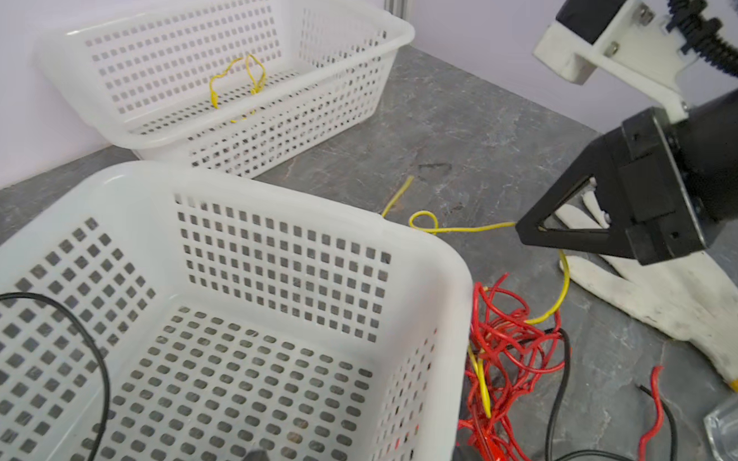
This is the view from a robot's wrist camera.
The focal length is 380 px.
Operator: Camera distance of the spot at (716, 335)? Measure in cm. Answer in a sentence.
Robot: The camera is 31.2cm from the spot at (716, 335).
Operator: Camera distance of the spot at (321, 95)? Measure in cm. Answer in a sentence.
Robot: The camera is 40.7cm from the spot at (321, 95).
Operator: Camera distance of the spot at (417, 333)? Measure in cm. Answer in a sentence.
Robot: The camera is 23.6cm from the spot at (417, 333).
Operator: Camera distance of the spot at (609, 348)? Measure in cm. Answer in a sentence.
Robot: The camera is 30.9cm from the spot at (609, 348).
Operator: Camera distance of the spot at (193, 59)? Measure in cm. Answer in a sentence.
Robot: The camera is 51.2cm from the spot at (193, 59).
